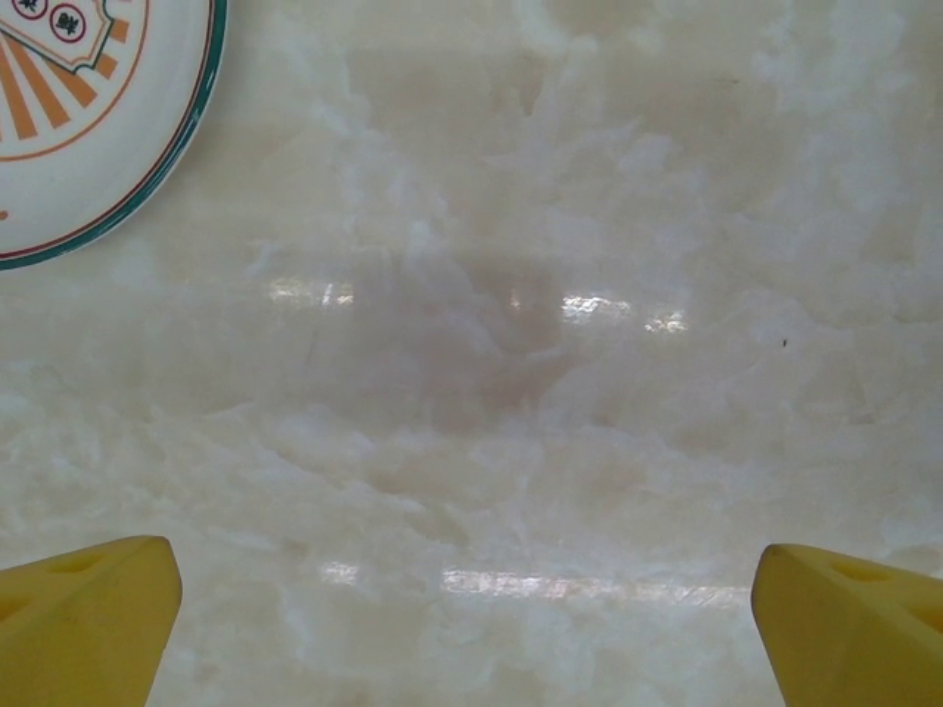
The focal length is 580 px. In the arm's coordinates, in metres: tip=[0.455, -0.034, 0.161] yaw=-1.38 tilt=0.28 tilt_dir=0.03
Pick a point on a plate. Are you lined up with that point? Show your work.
Plate: at (106, 80)
Going straight down, the gripper lands at: (450, 379)
Offset right in the picture ≈ -0.126 m
Offset up in the picture ≈ 0.113 m
Picture right, in the arm's axes = (cos(yaw), sin(yaw)) = (cos(-1.38), sin(-1.38)) = (0.190, -0.982)
Picture up, in the arm's axes = (-sin(yaw), cos(yaw)) = (0.982, 0.190)
Move = offset right * picture right + offset up * picture up = -0.126 * (0.190, -0.982) + 0.113 * (0.982, 0.190) = (0.087, 0.145) m
Goal = tip + move = (0.455, -0.034) + (0.087, 0.145) = (0.542, 0.111) m
Distance to move = sqrt(0.087^2 + 0.145^2) = 0.169 m
Lined up (within 0.02 m)? 0.169 >= 0.02, so no
